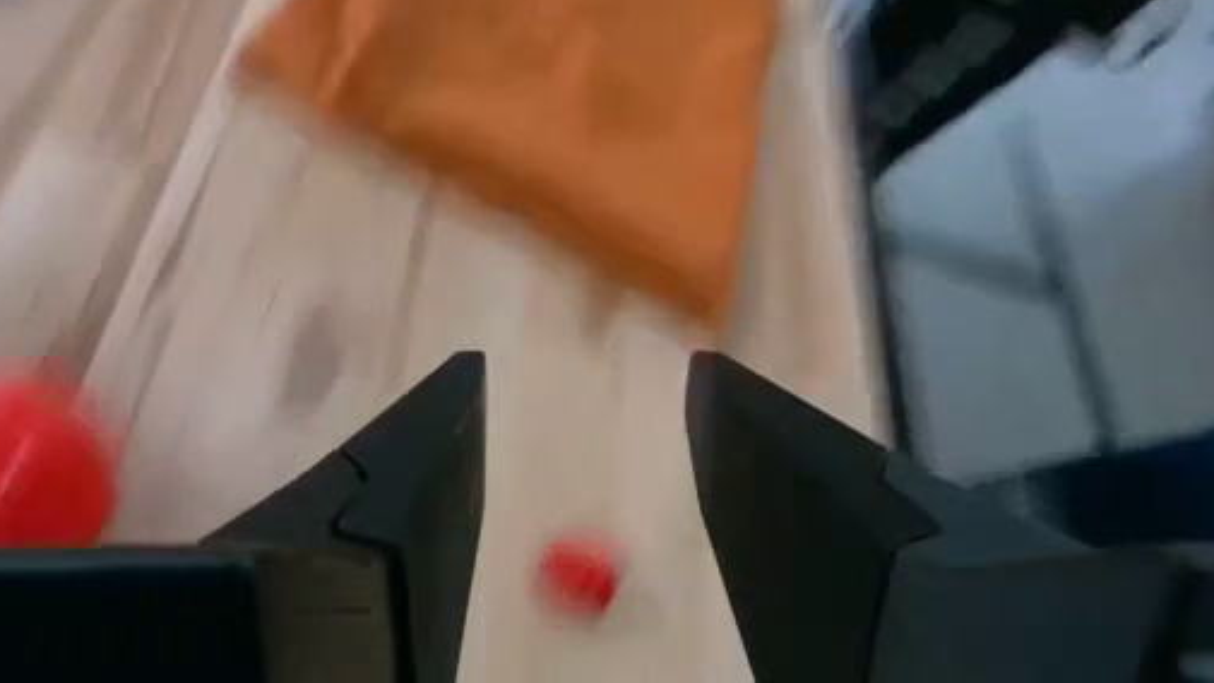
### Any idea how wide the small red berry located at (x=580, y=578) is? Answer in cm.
3

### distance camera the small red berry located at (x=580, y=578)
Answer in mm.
252

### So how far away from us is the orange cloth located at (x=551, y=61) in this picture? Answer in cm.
37

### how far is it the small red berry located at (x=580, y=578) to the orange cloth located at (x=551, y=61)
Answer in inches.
9

